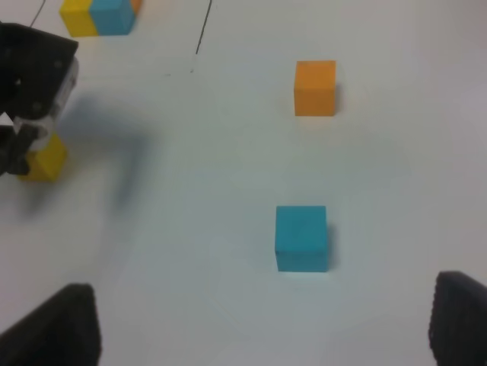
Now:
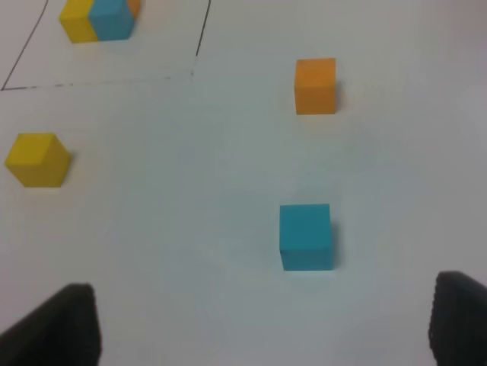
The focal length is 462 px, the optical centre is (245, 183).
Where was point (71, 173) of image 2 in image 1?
[67, 168]
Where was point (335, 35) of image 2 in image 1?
[335, 37]
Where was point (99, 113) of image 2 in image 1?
[97, 109]
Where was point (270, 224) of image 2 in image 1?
[266, 224]
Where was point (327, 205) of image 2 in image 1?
[323, 207]
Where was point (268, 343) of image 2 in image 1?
[262, 343]
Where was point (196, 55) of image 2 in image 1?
[196, 53]
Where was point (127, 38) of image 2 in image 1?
[127, 34]
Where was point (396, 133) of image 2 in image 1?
[393, 137]
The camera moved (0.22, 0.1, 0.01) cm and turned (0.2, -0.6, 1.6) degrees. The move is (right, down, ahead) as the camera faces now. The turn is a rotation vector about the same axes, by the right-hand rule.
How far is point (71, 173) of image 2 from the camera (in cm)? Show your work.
In image 1: (67, 168)
Lens distortion: small
With the camera's turn undone = (67, 168) rotated by (-0.2, 0.6, -1.6) degrees = (72, 175)
Shift in y = 175 - 173 = 2 px, too small to triangulate
Depth by eye ≈ 47.5 cm
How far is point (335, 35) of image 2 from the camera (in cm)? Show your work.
In image 1: (335, 37)
Lens distortion: small
With the camera's turn undone = (335, 37) rotated by (-0.2, 0.6, -1.6) degrees = (336, 36)
Shift in x = 336 - 335 = 1 px, too small to triangulate
Depth by eye ≈ 56.6 cm
